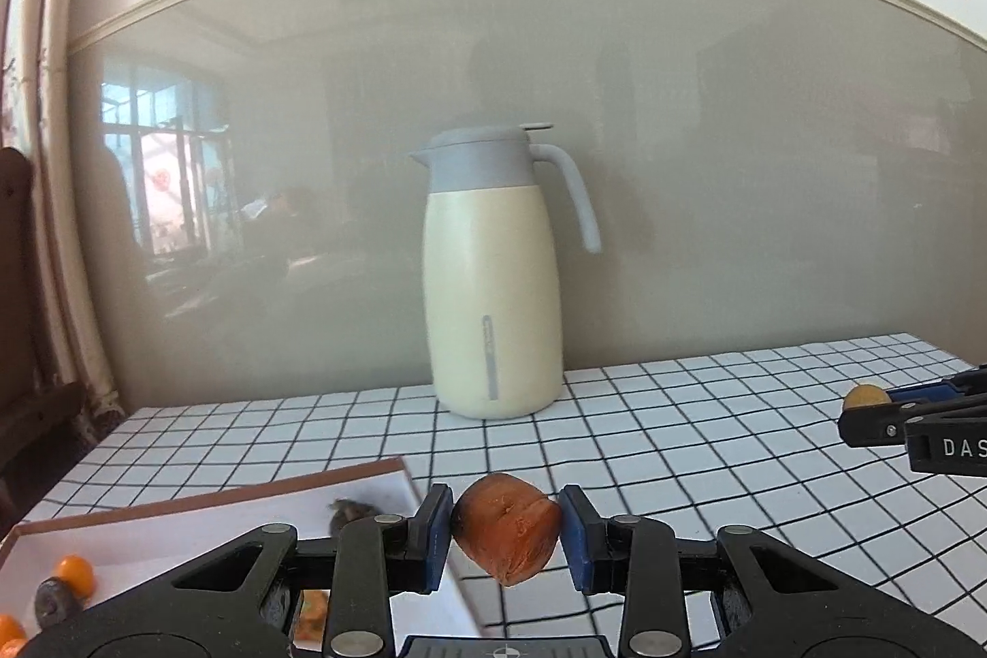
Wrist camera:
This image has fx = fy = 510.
How wide does the wrinkled orange-brown fruit at (508, 558) measure?
Answer:
30 mm.
closer one? the brown-rimmed white box at (236, 497) / the wrinkled orange-brown fruit at (508, 558)
Answer:
The wrinkled orange-brown fruit.
